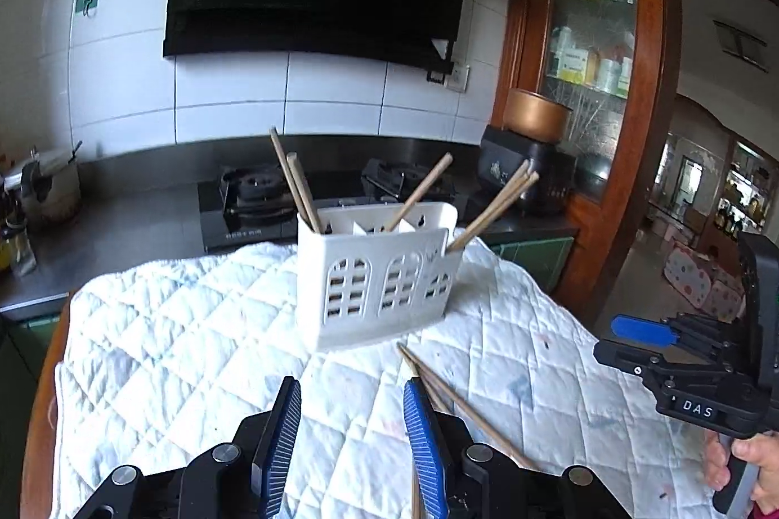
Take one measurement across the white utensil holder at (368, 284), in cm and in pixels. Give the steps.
True size: about 15.8 cm
Opposite edges: (375, 204), (382, 340)
Apparent size = sqrt((382 - 375)^2 + (340 - 204)^2) = 136 px
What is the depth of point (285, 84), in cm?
87.0
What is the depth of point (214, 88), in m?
0.793
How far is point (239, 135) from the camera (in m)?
0.912
